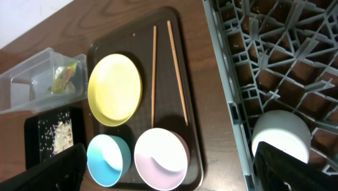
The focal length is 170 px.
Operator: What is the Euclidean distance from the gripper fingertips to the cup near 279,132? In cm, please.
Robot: ~16.7 centimetres
